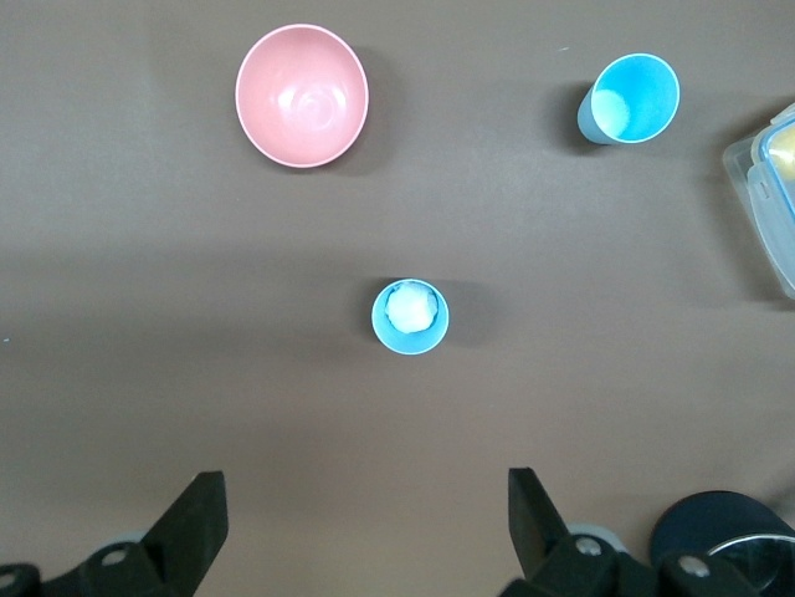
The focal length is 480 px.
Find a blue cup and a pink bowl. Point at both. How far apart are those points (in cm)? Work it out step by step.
Blue cup: pixel (630, 105), depth ≈ 48.9 cm
Pink bowl: pixel (302, 96), depth ≈ 50.6 cm
Difference in the image plane ≈ 34.0 cm
Depth difference = 50.6 - 48.9 = 1.7 cm
Total distance = √(difference in the image plane² + depth difference²) = √(34.0² + 1.7²) = 34.0 cm
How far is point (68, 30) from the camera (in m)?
0.527
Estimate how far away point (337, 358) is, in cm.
57.4
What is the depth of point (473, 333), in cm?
55.7
